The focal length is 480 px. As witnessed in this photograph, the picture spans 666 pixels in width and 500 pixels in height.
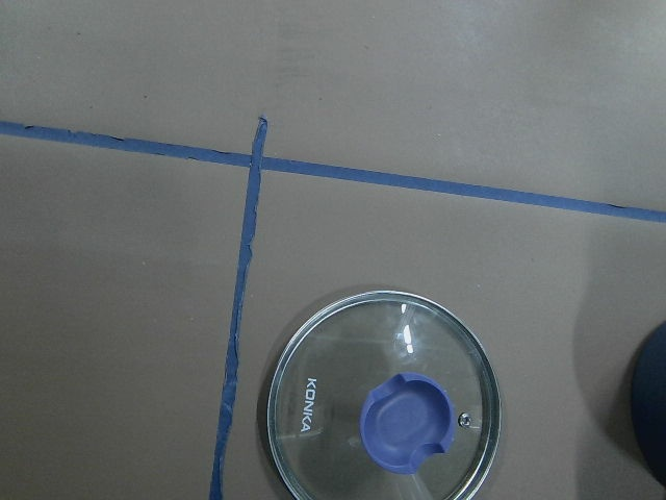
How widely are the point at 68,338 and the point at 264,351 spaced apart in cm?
13.5

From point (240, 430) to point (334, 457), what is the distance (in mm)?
69

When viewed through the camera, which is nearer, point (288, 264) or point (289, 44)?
point (288, 264)

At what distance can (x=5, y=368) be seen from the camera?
32.5cm

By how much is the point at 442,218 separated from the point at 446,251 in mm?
27

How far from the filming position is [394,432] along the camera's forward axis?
1.016 feet

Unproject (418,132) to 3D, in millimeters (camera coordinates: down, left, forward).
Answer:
(-98, -70, 395)

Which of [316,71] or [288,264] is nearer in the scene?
[288,264]

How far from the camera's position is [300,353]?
35.1 cm

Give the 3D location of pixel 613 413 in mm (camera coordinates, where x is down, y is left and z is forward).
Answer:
(128, -224, 385)

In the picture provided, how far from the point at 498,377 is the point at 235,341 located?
0.204 m

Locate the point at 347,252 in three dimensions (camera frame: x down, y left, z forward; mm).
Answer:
(0, -10, 372)

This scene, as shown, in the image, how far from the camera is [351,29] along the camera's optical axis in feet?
1.311

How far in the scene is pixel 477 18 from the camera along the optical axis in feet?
1.378

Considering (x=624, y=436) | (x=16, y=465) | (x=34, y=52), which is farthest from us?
(x=624, y=436)

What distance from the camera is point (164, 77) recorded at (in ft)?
1.214

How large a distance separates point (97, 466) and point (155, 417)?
0.048m

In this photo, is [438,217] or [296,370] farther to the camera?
[438,217]

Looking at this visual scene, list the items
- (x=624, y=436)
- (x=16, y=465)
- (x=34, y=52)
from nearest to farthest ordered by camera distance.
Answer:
1. (x=16, y=465)
2. (x=34, y=52)
3. (x=624, y=436)

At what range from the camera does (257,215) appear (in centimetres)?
36.5

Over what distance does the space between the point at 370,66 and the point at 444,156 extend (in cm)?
9.6

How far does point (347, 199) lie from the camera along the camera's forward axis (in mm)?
378

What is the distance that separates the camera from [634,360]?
39.5cm
